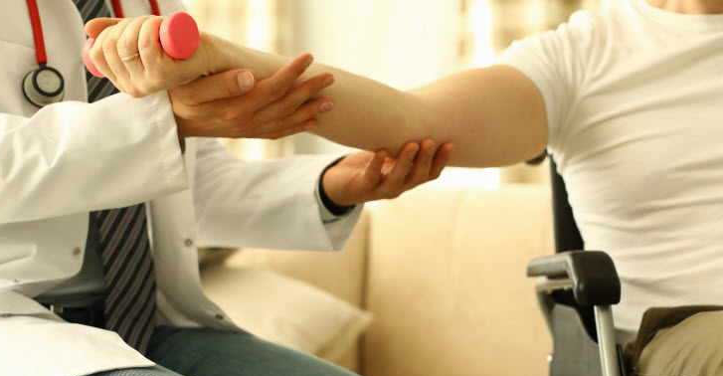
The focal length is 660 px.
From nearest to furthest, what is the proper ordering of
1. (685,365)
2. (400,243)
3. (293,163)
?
1. (685,365)
2. (293,163)
3. (400,243)

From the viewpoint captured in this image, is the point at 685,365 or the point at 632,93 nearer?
the point at 685,365

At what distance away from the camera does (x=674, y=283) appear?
0.96 metres

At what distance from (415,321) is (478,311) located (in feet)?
0.64

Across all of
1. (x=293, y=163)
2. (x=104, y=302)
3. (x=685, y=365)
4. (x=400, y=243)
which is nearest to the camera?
(x=685, y=365)

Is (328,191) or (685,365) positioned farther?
(328,191)

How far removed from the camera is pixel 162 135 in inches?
31.6

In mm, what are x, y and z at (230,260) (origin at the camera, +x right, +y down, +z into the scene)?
(-389, 214, 1955)

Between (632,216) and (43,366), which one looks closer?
(43,366)

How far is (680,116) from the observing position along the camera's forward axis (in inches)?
39.0

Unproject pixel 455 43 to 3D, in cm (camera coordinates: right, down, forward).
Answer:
(32, -50, 227)

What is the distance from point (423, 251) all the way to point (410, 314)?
0.19 meters

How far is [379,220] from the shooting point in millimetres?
2000

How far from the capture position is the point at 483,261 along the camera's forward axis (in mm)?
1821

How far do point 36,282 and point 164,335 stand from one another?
240 mm

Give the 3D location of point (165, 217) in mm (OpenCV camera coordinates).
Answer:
(-306, 46, 1032)

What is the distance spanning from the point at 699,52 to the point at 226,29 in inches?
74.5

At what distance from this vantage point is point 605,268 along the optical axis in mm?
787

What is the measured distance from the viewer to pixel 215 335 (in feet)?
3.46

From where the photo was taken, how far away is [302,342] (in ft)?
5.31

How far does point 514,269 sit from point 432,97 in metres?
0.93

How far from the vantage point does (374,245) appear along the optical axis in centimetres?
201

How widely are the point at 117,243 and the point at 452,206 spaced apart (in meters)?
1.12
